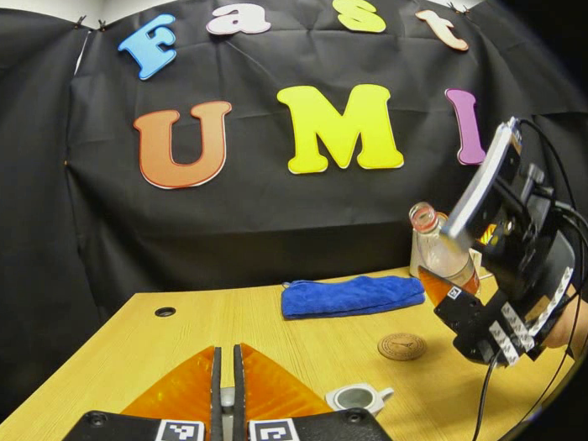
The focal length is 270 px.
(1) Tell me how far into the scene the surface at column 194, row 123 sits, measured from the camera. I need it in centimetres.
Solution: Approximately 71.1 cm.
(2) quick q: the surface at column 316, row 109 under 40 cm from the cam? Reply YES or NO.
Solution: NO.
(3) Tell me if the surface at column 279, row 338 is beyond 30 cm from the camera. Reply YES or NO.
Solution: YES.
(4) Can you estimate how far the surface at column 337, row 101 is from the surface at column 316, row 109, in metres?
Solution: It comes to 0.076 m.
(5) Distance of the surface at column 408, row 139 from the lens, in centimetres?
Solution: Roughly 74.7 cm.
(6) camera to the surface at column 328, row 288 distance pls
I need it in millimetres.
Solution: Around 641 mm.
